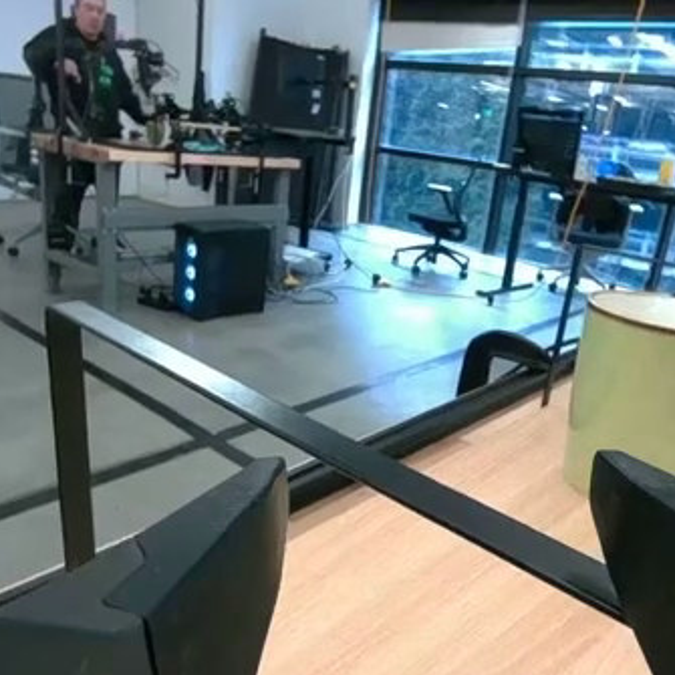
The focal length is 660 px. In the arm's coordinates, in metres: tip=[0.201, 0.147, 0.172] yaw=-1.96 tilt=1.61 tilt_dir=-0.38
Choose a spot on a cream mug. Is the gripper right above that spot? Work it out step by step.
Cream mug: pixel (643, 393)
Spot straight below the gripper: below the picture
Gap right in the picture ≈ 0.143 m
Gap up in the picture ≈ 0.244 m
Picture right, in the arm's axes = (cos(yaw), sin(yaw)) = (cos(-1.96), sin(-1.96)) = (-0.379, -0.925)
Picture up, in the arm's axes = (-sin(yaw), cos(yaw)) = (0.925, -0.379)
Move = gap right × picture right + gap up × picture up = 0.143 × (-0.379, -0.925) + 0.244 × (0.925, -0.379) = (0.172, -0.225) m
New position = tip + move = (0.201, 0.147) + (0.172, -0.225) = (0.373, -0.078) m
Distance to move = √(0.172² + (-0.225)²) = 0.283 m
Lined up (within 0.02 m)? 0.283 ≥ 0.02, so no
